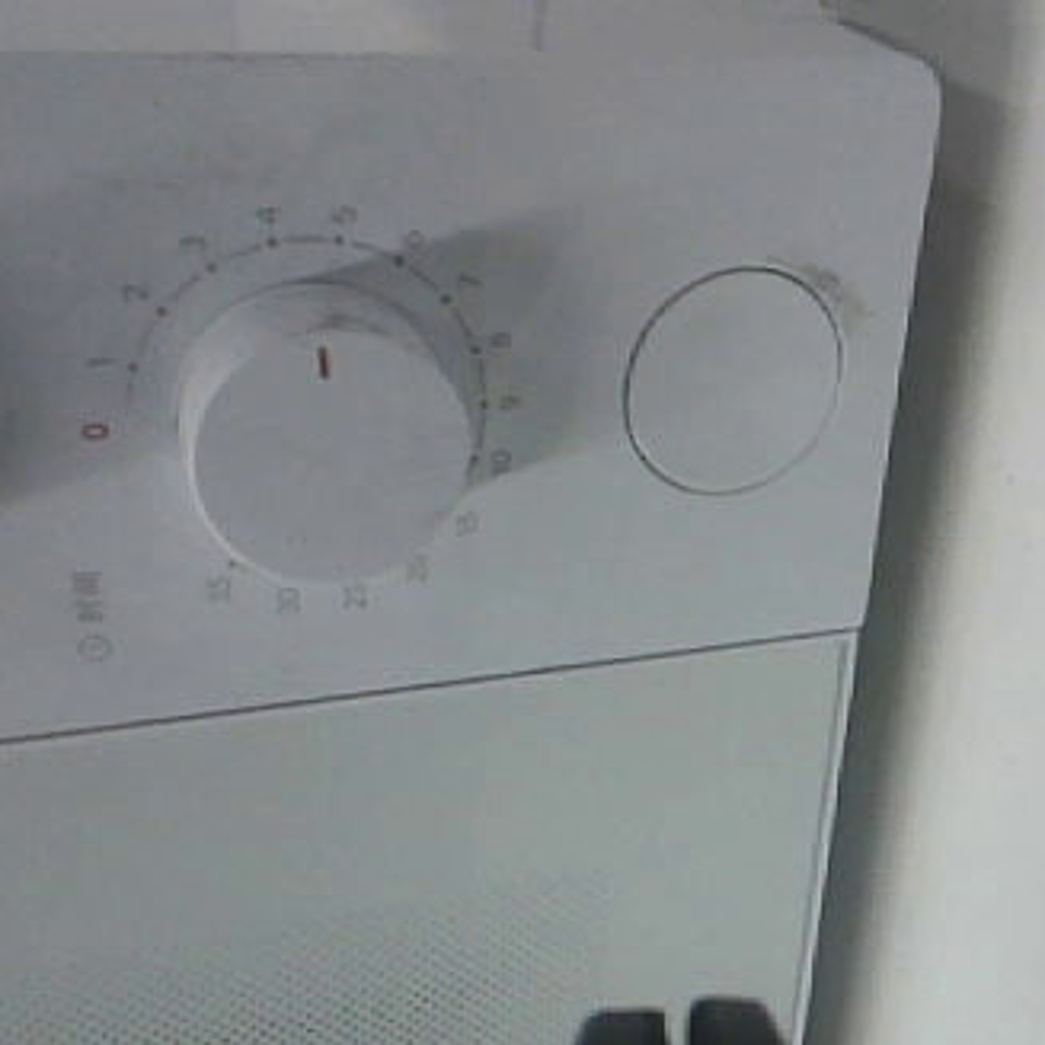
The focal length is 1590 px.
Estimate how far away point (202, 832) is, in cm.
25.2
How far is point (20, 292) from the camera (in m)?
0.200
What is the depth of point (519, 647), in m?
0.251
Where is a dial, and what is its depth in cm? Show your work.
Pixel: (324, 401)
Opposite edges: (327, 279), (327, 576)
Apparent size = 576 - 279 = 297 px
True size: about 3.9 cm
Distance from the camera = focal length * true size / apparent size = 1590 * 3.9 / 297 = 20.9 cm
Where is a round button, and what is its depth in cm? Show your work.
Pixel: (743, 353)
Opposite edges: (735, 270), (735, 490)
Apparent size = 490 - 270 = 220 px
True size: about 3.4 cm
Distance from the camera = focal length * true size / apparent size = 1590 * 3.4 / 220 = 24.6 cm
